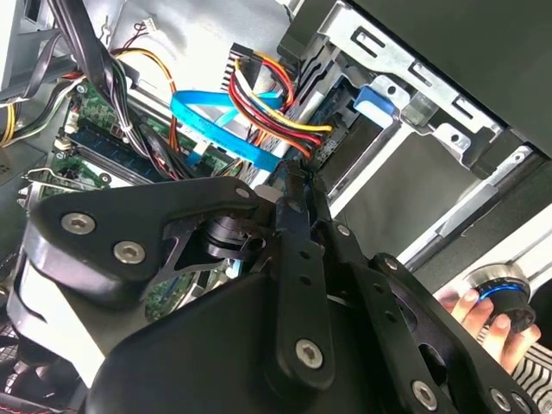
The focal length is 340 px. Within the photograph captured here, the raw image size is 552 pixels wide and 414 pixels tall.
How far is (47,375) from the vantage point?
1.018ft

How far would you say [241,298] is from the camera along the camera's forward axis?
0.076m

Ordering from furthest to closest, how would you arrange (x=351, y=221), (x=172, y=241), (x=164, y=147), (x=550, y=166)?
(x=351, y=221) → (x=164, y=147) → (x=550, y=166) → (x=172, y=241)

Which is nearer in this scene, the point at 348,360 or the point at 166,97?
the point at 348,360

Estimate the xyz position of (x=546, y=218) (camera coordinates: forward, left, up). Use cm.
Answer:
(35.0, -28.2, -1.4)

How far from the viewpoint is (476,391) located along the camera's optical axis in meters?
0.078

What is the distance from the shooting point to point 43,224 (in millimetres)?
65

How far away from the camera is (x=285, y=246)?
9.0 cm

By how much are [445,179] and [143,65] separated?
24.5 centimetres

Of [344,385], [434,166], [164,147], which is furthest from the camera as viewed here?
[164,147]

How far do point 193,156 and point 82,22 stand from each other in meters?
0.117

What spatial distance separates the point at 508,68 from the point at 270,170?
99mm

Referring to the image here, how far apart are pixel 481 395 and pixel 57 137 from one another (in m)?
0.333

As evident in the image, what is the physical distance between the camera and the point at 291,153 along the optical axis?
165 millimetres

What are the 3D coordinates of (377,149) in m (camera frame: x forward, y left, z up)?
(0.155, -0.047, 0.025)

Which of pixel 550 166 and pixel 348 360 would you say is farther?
pixel 550 166

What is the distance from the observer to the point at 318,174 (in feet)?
0.530

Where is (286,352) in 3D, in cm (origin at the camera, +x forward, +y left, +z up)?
(6.0, -0.2, -2.6)

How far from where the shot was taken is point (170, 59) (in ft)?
0.925

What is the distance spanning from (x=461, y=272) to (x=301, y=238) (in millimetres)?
109

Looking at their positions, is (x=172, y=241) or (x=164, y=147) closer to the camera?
(x=172, y=241)

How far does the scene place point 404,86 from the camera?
0.444ft
